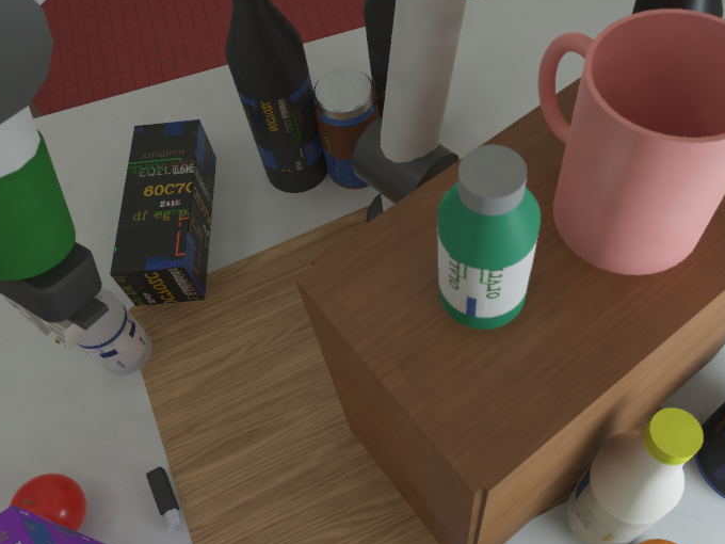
**Question:** Quick one: depth of the bottle located at [486, 238]? Round it. Tell me briefly.
**Answer:** Depth: 32 cm.

**Question:** If I drew a straight line from the box located at [165, 214] to the bottle located at [486, 238], how long would it be? Round it. Tell me briefly.
**Answer:** approx 49 cm

**Question:** Taking depth into account, what's the distance between the jar located at [343, 120] and the mug located at [640, 173]? Round it. Tell me briefly.
**Answer:** ~43 cm

**Question:** The mug located at [640, 173] or the jar located at [343, 120]: which one is nearer the camera? Tell me briefly.
**Answer:** The mug, I think.

**Question:** Please estimate how far the surface at [244, 379] lies from the surface at [671, 398]. Round it. Tell me briefly.
**Answer:** Looks like 41 cm.

